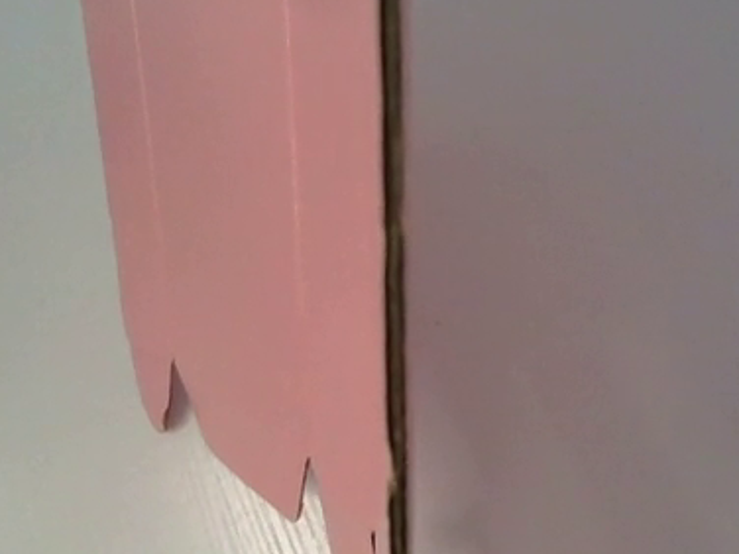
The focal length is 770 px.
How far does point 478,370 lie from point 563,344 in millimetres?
31

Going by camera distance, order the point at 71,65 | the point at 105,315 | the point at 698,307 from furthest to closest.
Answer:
the point at 71,65, the point at 105,315, the point at 698,307

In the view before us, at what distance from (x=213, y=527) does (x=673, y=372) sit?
17.9cm

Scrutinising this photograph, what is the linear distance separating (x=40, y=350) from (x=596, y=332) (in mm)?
252

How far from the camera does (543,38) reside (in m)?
0.300

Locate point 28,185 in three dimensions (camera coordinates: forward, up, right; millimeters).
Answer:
(392, 45, -171)

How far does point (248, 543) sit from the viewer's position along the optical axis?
28.4 centimetres

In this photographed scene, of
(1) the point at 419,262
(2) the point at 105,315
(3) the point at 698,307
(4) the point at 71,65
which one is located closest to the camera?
(3) the point at 698,307

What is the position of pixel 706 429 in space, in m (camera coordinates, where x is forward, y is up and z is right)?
(0.237, -0.048, 0.107)

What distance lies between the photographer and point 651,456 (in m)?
0.241

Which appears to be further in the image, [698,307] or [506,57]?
[506,57]

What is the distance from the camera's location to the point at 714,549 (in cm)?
22.6

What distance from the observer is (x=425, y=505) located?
0.883 ft

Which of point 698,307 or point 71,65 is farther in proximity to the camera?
point 71,65

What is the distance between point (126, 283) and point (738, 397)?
9.67 inches

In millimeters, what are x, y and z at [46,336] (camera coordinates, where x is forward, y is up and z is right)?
(360, -28, -151)

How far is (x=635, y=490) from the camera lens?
24.1cm

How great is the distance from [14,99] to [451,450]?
30.4 cm

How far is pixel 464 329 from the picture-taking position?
0.920 ft

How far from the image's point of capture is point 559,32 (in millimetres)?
297

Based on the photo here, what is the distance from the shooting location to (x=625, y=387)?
251mm

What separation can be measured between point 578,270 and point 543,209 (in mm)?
27

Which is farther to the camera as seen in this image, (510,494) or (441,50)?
(441,50)
